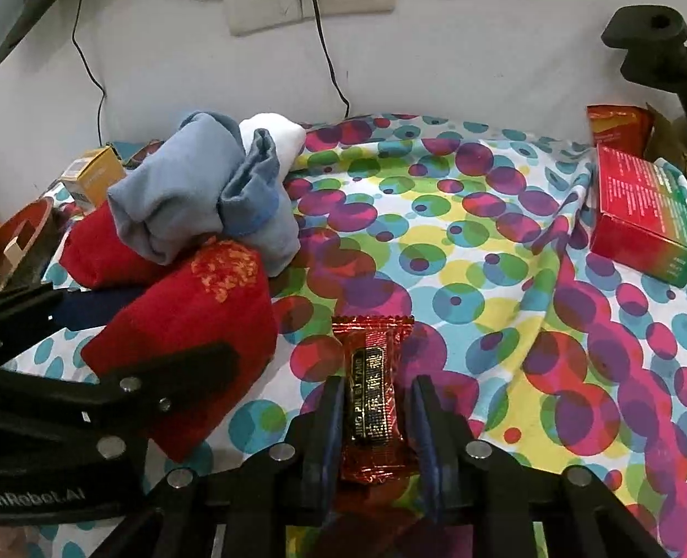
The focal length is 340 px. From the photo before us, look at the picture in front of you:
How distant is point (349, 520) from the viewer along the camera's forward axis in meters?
0.10

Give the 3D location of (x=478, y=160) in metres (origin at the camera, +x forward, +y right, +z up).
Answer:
(0.226, 0.097, 0.090)

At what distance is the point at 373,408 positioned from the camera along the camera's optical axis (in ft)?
0.36

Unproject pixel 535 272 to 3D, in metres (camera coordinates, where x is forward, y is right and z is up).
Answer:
(0.144, 0.091, 0.004)

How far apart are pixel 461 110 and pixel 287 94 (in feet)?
0.60

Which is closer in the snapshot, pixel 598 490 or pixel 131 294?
pixel 598 490

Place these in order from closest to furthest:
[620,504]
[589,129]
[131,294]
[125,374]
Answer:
[620,504] < [125,374] < [131,294] < [589,129]

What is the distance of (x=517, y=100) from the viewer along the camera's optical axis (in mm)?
261

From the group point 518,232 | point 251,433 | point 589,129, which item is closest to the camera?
point 251,433

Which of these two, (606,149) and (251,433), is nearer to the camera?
(251,433)

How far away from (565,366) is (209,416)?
151mm

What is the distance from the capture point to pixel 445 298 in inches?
6.19

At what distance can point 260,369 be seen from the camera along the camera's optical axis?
0.467ft

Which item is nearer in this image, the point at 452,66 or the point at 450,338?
the point at 450,338

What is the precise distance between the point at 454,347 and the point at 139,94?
0.49 m

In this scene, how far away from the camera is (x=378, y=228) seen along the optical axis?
200mm

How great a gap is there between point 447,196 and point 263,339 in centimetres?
15.1

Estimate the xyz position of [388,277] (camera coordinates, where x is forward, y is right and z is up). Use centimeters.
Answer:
(17.2, 2.3, 0.1)

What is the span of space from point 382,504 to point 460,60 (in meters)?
0.33

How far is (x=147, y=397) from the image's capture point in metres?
0.08

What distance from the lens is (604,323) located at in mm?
129

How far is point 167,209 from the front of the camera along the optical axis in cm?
11.5

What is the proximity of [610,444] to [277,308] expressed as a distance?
0.546 feet
